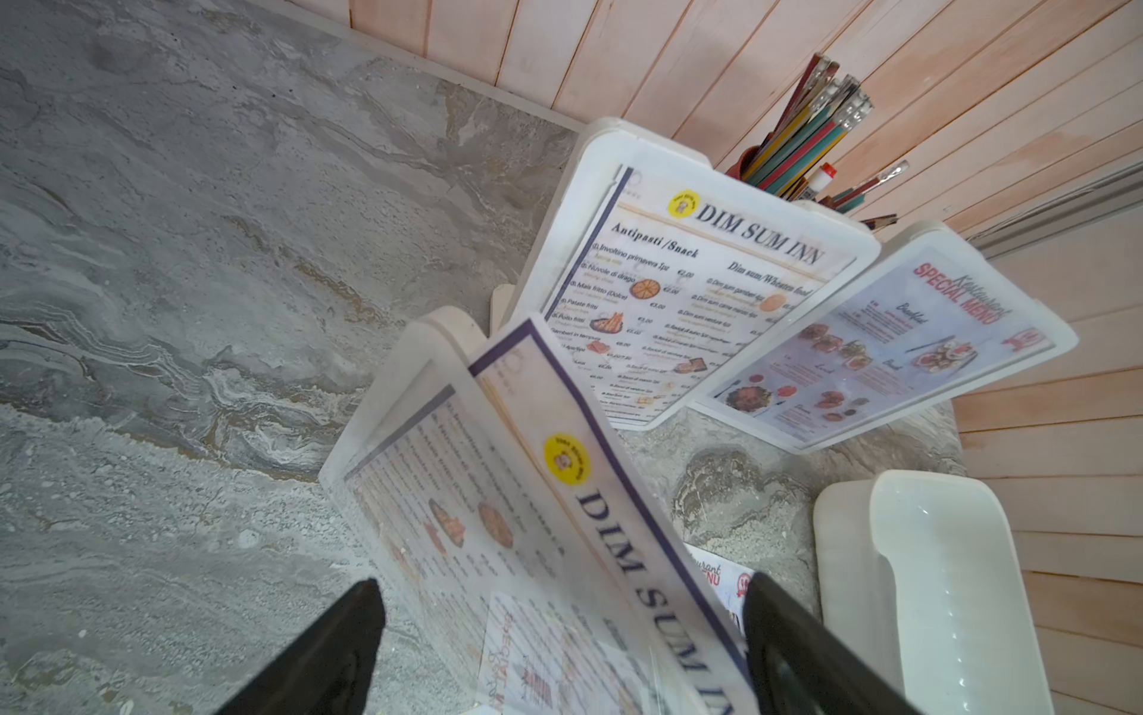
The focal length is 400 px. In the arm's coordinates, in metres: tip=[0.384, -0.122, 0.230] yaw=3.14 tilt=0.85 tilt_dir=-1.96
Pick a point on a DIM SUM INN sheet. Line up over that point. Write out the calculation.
DIM SUM INN sheet: at (618, 525)
Going straight down, the gripper lands at: (529, 575)
Error right in the image ≈ 0.010 m
Error up in the image ≈ 0.014 m
Image right, in the arm's axes = (cos(yaw), sin(yaw)) = (cos(3.14), sin(3.14)) = (-1.000, 0.002)
Image up, in the arm's axes = (-sin(yaw), cos(yaw)) = (-0.002, -1.000)
Move = error right × image right + error up × image up = 0.010 × (-1.000, 0.002) + 0.014 × (-0.002, -1.000) = (-0.010, -0.014) m
New position = tip + move = (0.384, -0.122) + (-0.010, -0.014) = (0.374, -0.136) m
Distance to move = √((-0.010)² + (-0.014)²) = 0.017 m
Already lined up (within 0.02 m)? 0.017 < 0.02, so yes
